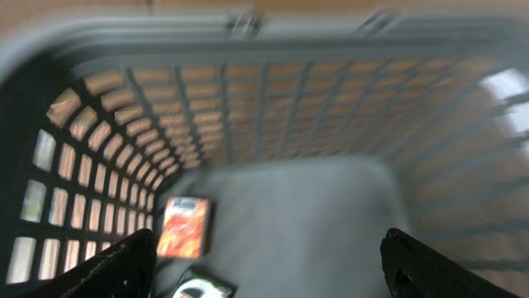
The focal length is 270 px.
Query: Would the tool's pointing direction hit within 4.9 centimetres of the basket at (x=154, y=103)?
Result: No.
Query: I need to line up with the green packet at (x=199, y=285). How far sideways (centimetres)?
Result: Left: 7.9 centimetres.
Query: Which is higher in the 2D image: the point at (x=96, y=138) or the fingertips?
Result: The point at (x=96, y=138).
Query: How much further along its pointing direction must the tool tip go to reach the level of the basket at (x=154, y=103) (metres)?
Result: 0.161 metres.
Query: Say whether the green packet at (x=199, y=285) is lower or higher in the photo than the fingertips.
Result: Lower.
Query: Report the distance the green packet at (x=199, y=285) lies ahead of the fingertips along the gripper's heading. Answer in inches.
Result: 5.7 inches.
